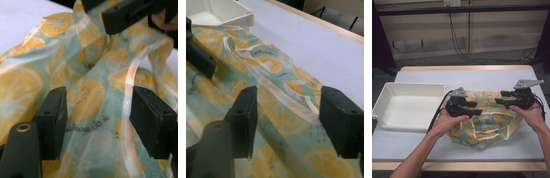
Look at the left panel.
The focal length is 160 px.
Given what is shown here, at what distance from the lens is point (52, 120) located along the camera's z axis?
0.068 metres

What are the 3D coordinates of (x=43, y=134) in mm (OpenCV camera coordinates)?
(-19, 19, 69)

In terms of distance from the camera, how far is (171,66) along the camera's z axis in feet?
1.137

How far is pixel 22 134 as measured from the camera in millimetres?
61

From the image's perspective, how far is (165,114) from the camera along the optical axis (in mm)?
69

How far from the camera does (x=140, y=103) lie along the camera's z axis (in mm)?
86

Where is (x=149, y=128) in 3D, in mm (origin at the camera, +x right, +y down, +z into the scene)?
(28, 18, 75)

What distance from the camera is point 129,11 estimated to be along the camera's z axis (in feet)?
0.397

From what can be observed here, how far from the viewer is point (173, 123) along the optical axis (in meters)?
0.070

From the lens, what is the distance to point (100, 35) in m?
0.206

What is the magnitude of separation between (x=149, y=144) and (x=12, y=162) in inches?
2.21

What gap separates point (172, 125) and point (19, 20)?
0.365m

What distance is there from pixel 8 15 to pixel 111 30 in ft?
1.029

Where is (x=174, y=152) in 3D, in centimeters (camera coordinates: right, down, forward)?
(3.5, 2.6, 6.8)

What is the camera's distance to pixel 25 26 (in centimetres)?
33.1

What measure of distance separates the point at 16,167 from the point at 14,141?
0.48 inches
